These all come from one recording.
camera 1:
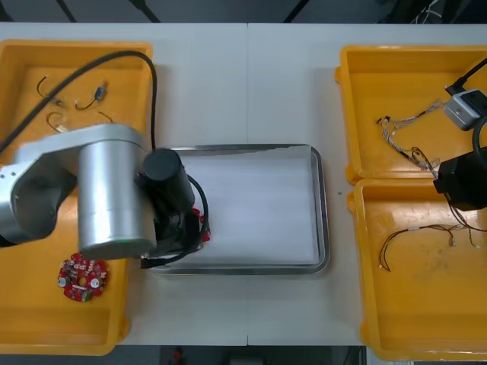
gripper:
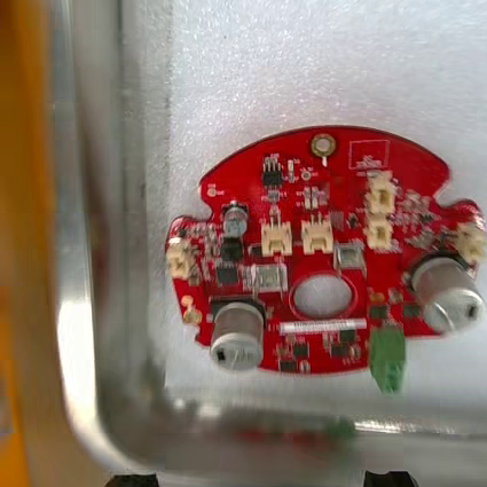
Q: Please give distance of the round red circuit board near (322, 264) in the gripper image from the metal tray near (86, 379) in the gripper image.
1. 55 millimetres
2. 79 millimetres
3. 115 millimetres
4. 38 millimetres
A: 2. 79 millimetres
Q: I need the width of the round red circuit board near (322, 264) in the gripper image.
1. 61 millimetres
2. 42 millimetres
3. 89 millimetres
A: 3. 89 millimetres
